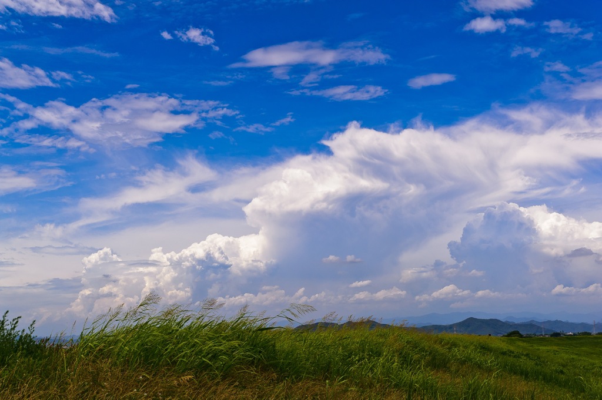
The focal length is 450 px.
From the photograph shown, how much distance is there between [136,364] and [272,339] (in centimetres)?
362

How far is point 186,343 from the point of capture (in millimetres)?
9453

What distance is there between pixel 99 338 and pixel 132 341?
0.83m

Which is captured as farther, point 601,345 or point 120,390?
point 601,345

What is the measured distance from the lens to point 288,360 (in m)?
10.4

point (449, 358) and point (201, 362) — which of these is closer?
point (201, 362)

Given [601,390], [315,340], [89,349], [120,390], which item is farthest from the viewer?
[601,390]

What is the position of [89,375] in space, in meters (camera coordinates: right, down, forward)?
(-3.63, 3.01, 7.68)

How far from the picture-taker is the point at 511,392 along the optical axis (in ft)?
41.0

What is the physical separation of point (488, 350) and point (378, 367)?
17.9m

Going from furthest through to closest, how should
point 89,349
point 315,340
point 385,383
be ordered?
point 315,340, point 385,383, point 89,349

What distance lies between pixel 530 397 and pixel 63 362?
12.0 metres

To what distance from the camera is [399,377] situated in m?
11.2

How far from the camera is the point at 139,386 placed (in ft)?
25.1

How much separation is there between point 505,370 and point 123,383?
16622mm

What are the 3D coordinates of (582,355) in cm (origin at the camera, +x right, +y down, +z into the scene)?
(2276, 1260, 3628)

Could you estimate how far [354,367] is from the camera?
434 inches

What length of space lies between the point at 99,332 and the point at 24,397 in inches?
115

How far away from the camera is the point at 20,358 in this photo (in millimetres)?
8062

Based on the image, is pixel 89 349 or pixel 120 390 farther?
pixel 89 349

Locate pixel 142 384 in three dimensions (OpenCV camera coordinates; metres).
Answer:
(-2.73, 3.18, 7.73)

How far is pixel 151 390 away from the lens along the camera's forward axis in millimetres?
7449

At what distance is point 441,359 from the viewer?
16.6m
